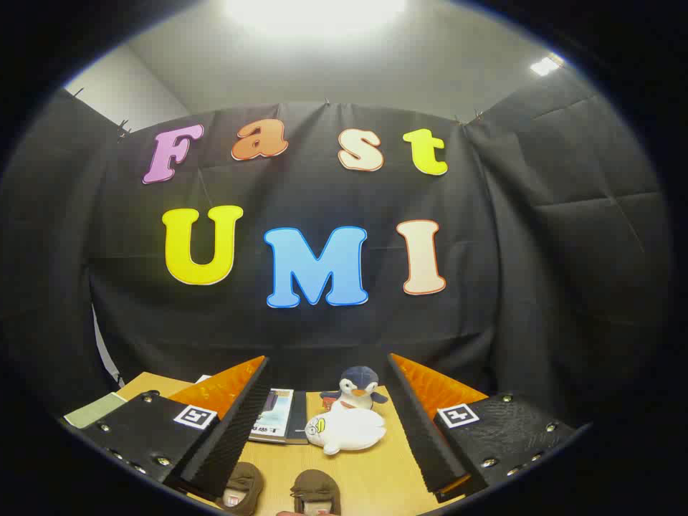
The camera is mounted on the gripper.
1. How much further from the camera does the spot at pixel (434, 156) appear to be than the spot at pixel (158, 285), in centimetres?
Approximately 19.1 cm
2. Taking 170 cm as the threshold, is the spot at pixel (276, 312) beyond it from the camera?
No
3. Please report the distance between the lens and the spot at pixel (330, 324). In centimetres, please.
Approximately 76.9 cm
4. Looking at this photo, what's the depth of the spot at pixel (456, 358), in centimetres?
Approximately 80.5 cm
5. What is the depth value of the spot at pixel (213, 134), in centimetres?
Approximately 79.0 cm
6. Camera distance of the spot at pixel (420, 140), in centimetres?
Approximately 88.4 cm
